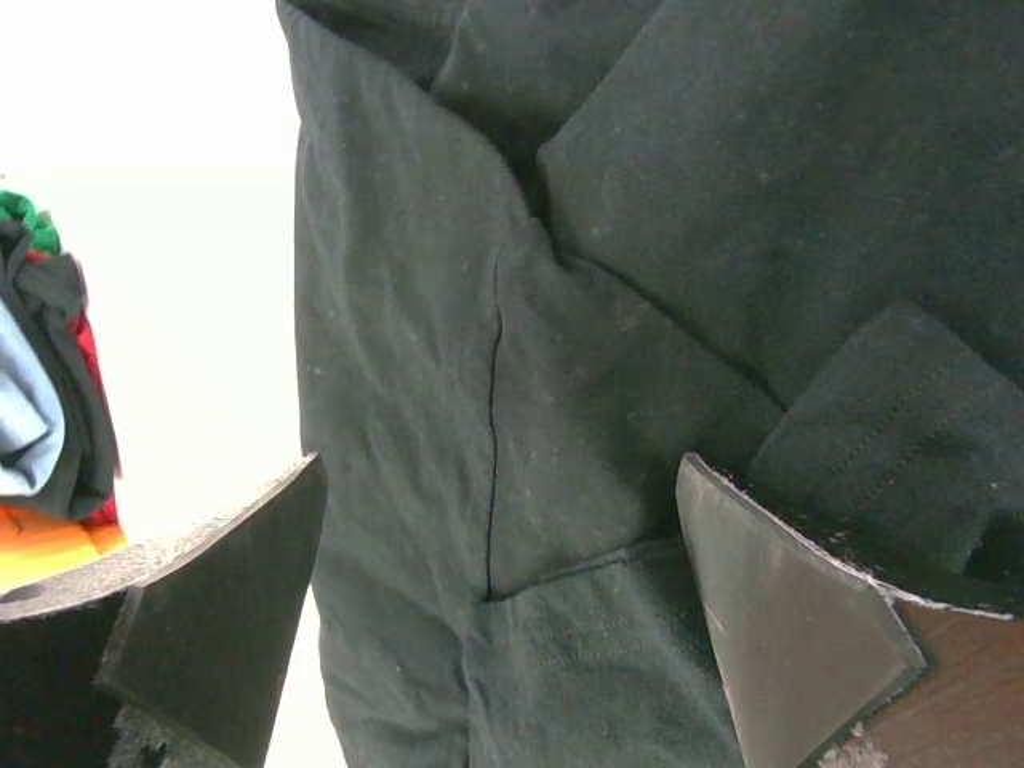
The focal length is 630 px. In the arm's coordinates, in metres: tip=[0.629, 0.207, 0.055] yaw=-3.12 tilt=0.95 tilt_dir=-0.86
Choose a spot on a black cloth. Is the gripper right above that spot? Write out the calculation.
Black cloth: pixel (620, 239)
Going straight down, the gripper lands at: (544, 457)
Gap right in the picture ≈ 0.017 m
Gap up in the picture ≈ 0.054 m
Picture right, in the arm's axes = (cos(yaw), sin(yaw)) = (cos(-3.12), sin(-3.12)) = (-1.000, -0.022)
Picture up, in the arm's axes = (-sin(yaw), cos(yaw)) = (0.022, -1.000)
Move = gap right × picture right + gap up × picture up = 0.017 × (-1.000, -0.022) + 0.054 × (0.022, -1.000) = (-0.016, -0.054) m
Goal = tip + move = (0.629, 0.207) + (-0.016, -0.054) = (0.613, 0.153) m
Length of the move = √((-0.016)² + (-0.054)²) = 0.056 m
Lined up (within 0.02 m)? 0.056 ≥ 0.02, so no
